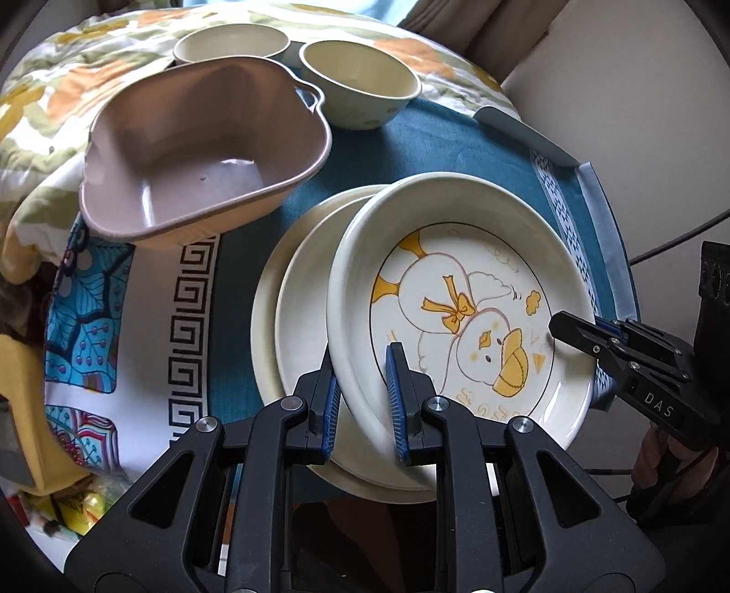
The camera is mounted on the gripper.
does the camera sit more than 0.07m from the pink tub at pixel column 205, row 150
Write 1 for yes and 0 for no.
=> 1
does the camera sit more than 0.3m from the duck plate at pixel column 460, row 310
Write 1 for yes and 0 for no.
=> 0
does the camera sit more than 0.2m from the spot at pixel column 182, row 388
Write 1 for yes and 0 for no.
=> 0
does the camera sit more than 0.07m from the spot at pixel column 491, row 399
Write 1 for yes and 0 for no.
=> 1
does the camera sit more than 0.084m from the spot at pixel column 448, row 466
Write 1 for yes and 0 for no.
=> 0
